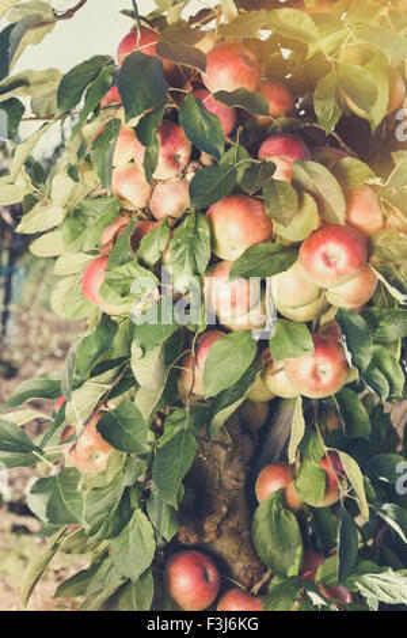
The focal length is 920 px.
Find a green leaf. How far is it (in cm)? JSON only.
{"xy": [277, 536], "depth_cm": 97.9}
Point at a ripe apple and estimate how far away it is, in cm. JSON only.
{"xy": [200, 365], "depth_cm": 94.6}
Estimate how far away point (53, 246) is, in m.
1.032
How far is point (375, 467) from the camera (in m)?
1.043
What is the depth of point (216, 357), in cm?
88.8
